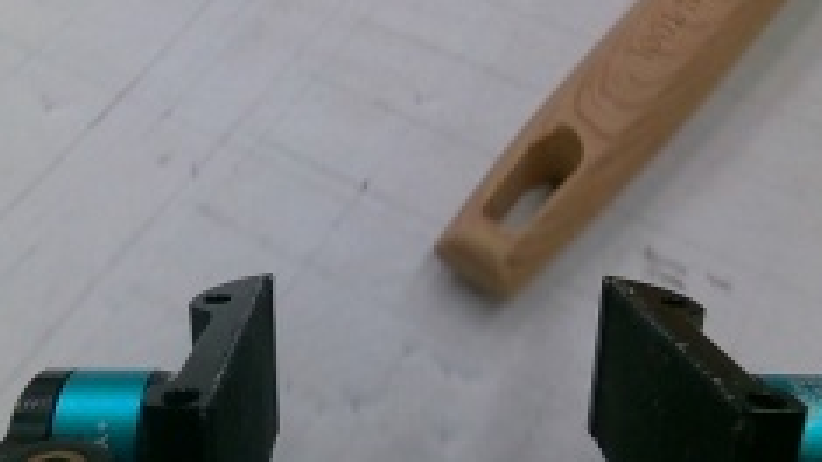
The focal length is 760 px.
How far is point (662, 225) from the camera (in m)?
0.140
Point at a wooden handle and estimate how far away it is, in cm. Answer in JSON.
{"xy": [638, 82], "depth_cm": 13.4}
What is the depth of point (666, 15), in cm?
14.0
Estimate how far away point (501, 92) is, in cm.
15.6
